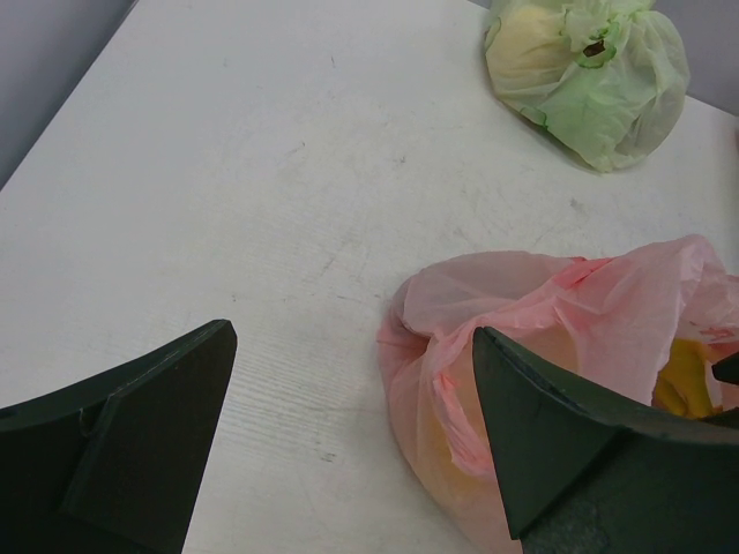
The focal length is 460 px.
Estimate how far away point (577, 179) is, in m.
0.490
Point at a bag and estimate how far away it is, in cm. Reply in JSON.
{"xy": [594, 69], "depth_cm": 44.1}
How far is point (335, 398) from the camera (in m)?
0.335
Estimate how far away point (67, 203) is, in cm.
33.8
